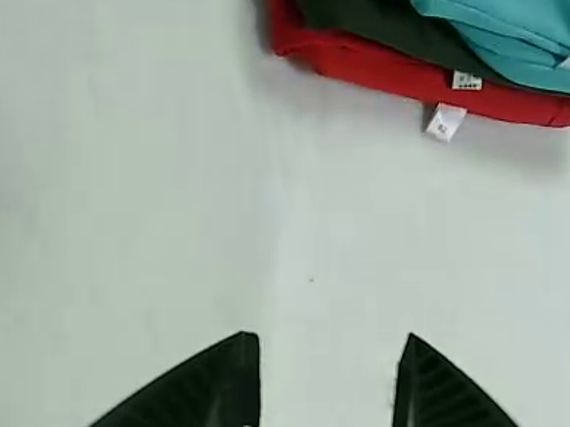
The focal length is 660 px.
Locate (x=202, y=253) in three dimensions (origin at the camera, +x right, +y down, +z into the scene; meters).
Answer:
(-0.034, 0.017, 0.270)

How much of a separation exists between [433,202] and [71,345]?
0.168m

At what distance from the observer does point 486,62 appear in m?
0.282

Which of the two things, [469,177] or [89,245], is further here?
[469,177]

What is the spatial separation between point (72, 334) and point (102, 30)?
4.81 inches

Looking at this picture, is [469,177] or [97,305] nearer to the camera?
[97,305]

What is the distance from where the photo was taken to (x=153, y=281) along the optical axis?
0.262 m

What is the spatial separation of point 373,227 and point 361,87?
64 mm

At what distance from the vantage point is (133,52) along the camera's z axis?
0.910ft

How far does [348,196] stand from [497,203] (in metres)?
0.076

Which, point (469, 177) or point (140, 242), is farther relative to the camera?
point (469, 177)

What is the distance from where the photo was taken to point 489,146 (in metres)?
0.321

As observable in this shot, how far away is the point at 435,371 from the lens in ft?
0.397

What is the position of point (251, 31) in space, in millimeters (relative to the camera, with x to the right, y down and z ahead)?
(-15, -78, 295)

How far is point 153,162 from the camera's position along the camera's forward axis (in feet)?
0.889

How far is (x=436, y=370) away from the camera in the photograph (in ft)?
0.399

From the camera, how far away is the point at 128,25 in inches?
10.99

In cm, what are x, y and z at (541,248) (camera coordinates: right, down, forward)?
(12.4, 1.7, 31.9)

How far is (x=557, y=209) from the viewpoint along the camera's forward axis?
326 millimetres

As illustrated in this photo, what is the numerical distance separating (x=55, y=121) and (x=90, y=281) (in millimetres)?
64

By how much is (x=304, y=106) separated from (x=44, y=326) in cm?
14.1
